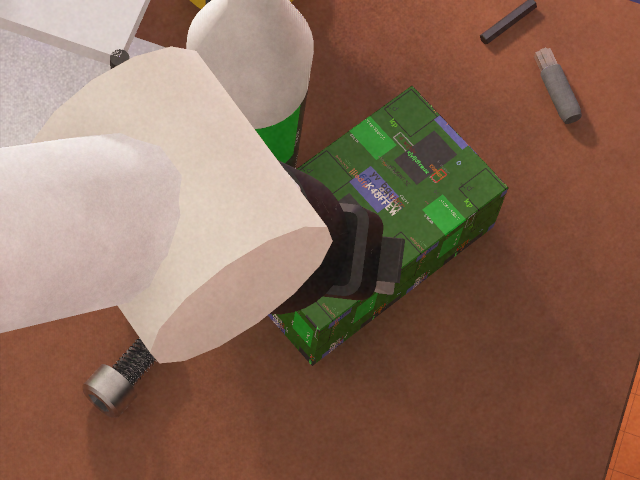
### Please report the distance between the lens and the plug located at (558,86). In m, please. Round it. Answer in JSON.
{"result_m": 1.3}

### Estimate the distance between the camera and the spot at (260,382). In m, please. Round it. Answer in JSON.
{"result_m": 1.3}

### Depth estimate for the bolt located at (118,380), please. In m, please. Round it. Answer in JSON.
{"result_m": 1.2}

### Find the depth of the spot at (302,314). In m, please. Round it. Answer in JSON.
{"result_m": 1.2}

